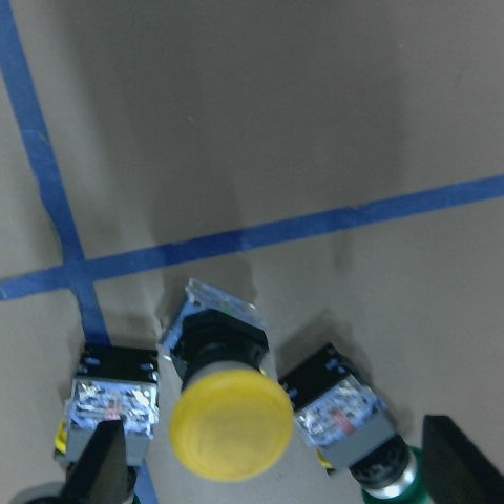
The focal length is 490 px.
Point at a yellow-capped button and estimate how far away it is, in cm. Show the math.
Position in the image: (232, 424)
Edge pixels: (170, 425), (292, 425)
Size in the image = 292 - 170 = 122 px
Real size: about 3.7 cm
Depth = focal length * real size / size in the image = 490 * 3.7 / 122 = 14.9 cm
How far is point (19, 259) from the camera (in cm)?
19.7
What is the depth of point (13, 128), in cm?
18.2
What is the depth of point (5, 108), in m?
0.18
